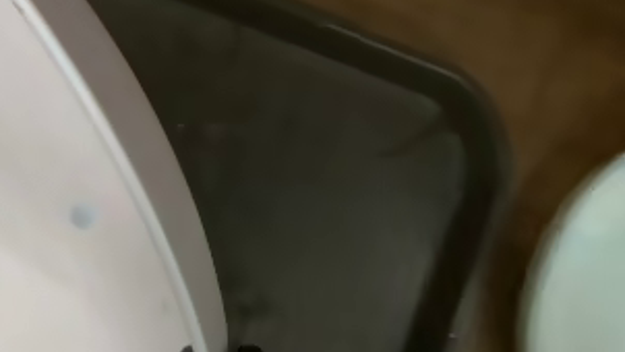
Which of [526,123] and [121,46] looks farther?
[526,123]

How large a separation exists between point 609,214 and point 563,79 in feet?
0.229

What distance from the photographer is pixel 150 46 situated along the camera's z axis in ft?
0.832

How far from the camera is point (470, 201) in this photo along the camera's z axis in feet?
1.036

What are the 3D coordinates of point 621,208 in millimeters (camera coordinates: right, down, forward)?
(147, 15, 346)

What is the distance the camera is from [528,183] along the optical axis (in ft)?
1.074

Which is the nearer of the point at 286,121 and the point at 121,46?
the point at 121,46

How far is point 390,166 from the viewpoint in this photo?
11.78 inches

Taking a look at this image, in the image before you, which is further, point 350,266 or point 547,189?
point 547,189

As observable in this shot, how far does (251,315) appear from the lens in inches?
11.18

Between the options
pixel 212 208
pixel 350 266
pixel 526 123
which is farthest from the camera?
pixel 526 123

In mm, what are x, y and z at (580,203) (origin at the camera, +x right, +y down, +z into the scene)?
(123, 12, 333)

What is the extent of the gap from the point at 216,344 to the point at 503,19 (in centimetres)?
26.4

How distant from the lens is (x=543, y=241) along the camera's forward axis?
0.333 m

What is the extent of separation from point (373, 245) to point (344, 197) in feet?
0.084

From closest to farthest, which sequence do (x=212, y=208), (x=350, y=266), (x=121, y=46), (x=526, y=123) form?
(x=121, y=46) → (x=212, y=208) → (x=350, y=266) → (x=526, y=123)

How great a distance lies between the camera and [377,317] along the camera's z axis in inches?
12.08

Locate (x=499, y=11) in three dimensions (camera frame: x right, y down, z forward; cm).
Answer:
(8.3, -7.4, 31.0)

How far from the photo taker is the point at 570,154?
0.334 metres

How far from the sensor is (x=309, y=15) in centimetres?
27.4

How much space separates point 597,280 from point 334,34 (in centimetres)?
18.0

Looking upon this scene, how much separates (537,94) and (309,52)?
0.113 metres

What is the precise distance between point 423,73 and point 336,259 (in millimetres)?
89
